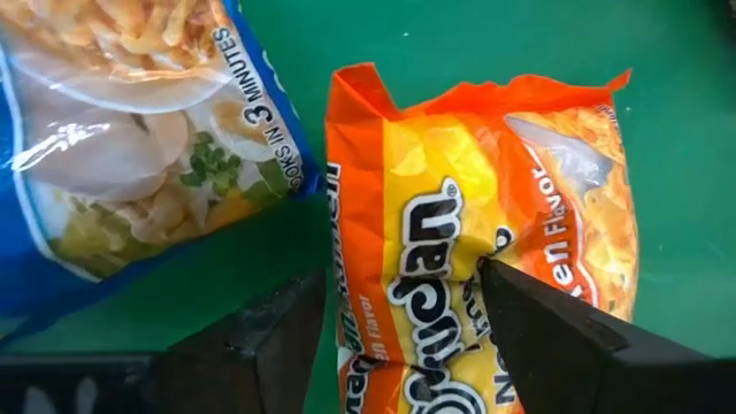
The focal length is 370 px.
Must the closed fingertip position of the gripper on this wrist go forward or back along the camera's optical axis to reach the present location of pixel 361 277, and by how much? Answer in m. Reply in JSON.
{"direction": "back", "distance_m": 0.022}

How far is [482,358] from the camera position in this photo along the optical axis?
0.329ft

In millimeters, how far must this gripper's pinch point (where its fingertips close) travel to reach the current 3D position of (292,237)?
38

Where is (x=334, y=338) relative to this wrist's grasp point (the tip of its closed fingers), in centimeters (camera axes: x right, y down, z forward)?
(-2.3, 2.5, 2.0)

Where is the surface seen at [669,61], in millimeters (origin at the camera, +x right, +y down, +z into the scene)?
(133, -66, 164)

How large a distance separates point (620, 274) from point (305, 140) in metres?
0.100

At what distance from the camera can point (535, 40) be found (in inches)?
5.52

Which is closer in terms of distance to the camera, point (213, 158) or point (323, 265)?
point (213, 158)

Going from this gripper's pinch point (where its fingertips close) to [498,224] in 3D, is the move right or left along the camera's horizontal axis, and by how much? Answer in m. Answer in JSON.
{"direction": "right", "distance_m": 0.021}

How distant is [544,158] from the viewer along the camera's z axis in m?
0.102

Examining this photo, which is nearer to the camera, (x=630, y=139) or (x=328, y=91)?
(x=328, y=91)

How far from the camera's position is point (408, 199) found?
0.083m

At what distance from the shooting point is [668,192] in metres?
0.173

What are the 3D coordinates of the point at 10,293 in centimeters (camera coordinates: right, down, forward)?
(-7.4, 1.7, 7.5)

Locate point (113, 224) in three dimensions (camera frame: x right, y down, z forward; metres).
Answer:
(-0.054, 0.003, 0.078)

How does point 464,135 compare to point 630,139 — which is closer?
point 464,135

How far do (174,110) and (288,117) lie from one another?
0.078 feet

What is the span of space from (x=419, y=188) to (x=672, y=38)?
0.530 ft

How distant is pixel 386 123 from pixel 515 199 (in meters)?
0.040

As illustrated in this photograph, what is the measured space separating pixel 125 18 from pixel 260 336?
0.068 metres

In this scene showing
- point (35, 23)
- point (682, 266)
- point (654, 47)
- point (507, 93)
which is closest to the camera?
point (35, 23)

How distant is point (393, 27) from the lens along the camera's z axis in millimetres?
122

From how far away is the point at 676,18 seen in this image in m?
0.162

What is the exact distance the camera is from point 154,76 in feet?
0.250

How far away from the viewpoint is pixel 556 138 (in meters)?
0.106

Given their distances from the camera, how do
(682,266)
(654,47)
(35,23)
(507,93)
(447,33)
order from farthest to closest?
(682,266) > (654,47) > (447,33) > (507,93) > (35,23)

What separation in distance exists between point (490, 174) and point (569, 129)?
0.039 metres
